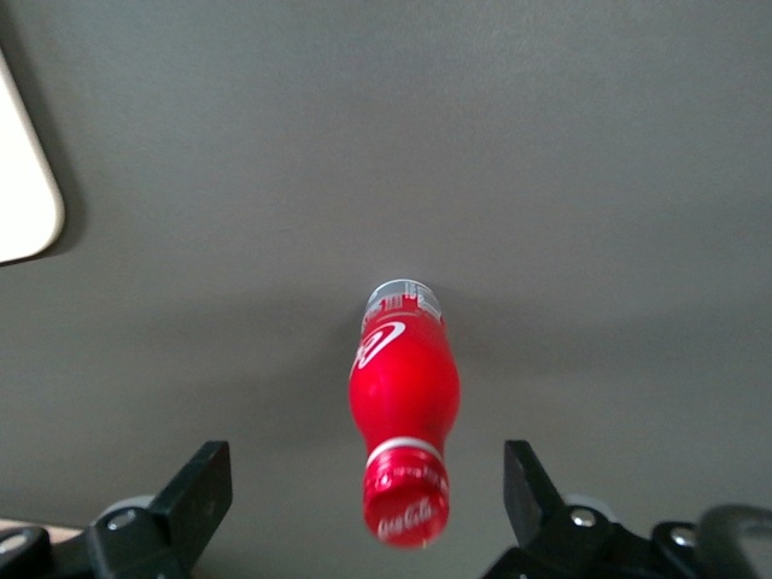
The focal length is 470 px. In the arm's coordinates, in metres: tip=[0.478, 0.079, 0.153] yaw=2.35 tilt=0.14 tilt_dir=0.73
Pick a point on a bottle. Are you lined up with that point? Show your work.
Bottle: at (403, 382)
Going straight down, the gripper lands at: (362, 449)
Error right in the picture ≈ 0.014 m
Error up in the picture ≈ 0.011 m
Picture right, in the arm's axes = (cos(yaw), sin(yaw)) = (cos(2.35), sin(2.35)) = (-0.703, 0.711)
Picture up, in the arm's axes = (-sin(yaw), cos(yaw)) = (-0.711, -0.703)
Move = error right * picture right + error up * picture up = 0.014 * (-0.703, 0.711) + 0.011 * (-0.711, -0.703) = (-0.018, 0.002) m
Goal = tip + move = (0.478, 0.079) + (-0.018, 0.002) = (0.460, 0.081) m
Length of the move = sqrt((-0.018)^2 + 0.002^2) = 0.018 m
Lined up (within 0.02 m)? 0.018 < 0.02, so yes
